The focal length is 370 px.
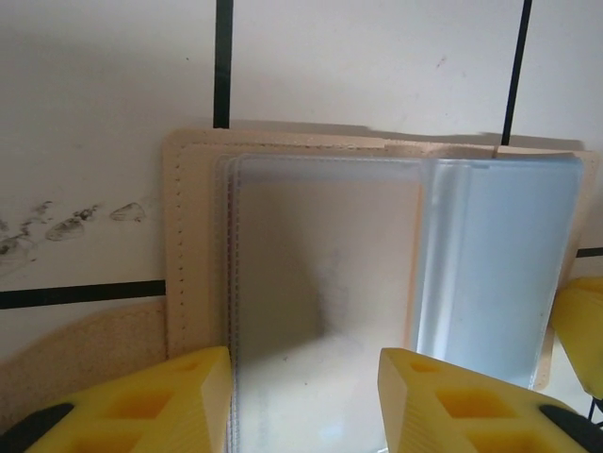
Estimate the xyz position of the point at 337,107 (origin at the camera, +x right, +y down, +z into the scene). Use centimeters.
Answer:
(1.0, -3.3, 10.0)

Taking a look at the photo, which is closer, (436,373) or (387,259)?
(436,373)

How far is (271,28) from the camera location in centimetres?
8.9

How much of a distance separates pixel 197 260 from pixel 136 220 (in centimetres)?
1.7

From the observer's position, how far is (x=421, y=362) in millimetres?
81

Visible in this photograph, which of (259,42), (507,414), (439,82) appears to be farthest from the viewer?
(439,82)

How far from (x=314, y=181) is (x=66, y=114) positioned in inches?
2.21

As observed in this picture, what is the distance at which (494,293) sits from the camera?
5.10 inches

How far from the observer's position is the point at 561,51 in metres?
0.13

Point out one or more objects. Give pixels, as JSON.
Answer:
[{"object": "clear sleeves", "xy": [320, 265]}]

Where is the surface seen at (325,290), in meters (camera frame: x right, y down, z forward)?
(0.007, 0.017, 0.102)

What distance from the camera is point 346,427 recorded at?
0.12 meters

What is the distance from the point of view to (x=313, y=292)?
101 mm

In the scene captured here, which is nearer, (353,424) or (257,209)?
(257,209)

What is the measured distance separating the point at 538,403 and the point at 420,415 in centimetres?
2.1

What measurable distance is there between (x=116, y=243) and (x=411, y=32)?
0.10 metres

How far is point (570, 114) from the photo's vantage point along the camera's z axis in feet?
0.46

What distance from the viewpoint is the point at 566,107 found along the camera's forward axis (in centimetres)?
13.9
